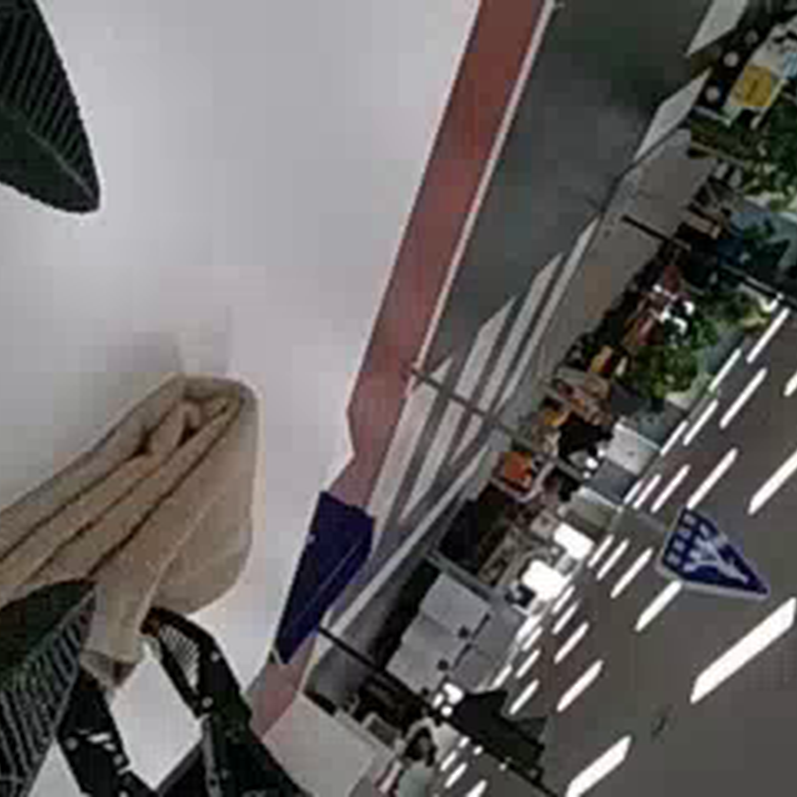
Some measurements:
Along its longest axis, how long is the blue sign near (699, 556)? Looks like 0.50 meters.
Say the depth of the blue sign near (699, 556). It's about 3.32 meters away.
